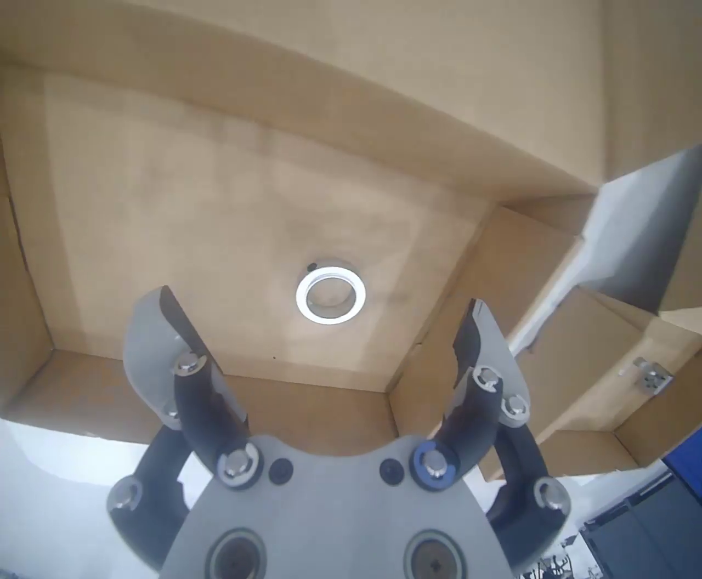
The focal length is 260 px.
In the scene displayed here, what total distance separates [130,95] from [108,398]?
20.7cm

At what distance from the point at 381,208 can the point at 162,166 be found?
137 millimetres

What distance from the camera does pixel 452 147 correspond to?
11.9cm

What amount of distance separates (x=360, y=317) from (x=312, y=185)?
0.363 feet

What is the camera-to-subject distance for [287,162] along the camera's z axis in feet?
0.514

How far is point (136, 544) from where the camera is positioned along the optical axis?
0.056 m

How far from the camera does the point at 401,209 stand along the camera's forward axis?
177 mm

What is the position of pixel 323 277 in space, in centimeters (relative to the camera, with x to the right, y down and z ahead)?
(-1.0, -0.8, 18.1)

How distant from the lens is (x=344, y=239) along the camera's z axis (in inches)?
7.27

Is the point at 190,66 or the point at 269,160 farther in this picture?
the point at 269,160

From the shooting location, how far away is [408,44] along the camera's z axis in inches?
3.54

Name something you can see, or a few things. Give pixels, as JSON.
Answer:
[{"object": "ring", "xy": [331, 298]}]

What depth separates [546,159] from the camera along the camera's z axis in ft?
0.350

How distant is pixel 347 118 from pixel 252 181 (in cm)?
7.1

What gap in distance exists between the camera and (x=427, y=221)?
183 mm

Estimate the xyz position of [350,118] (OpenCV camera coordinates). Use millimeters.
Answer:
(5, -78, 118)

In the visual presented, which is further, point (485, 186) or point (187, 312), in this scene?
point (187, 312)

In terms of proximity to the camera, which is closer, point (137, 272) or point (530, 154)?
point (530, 154)
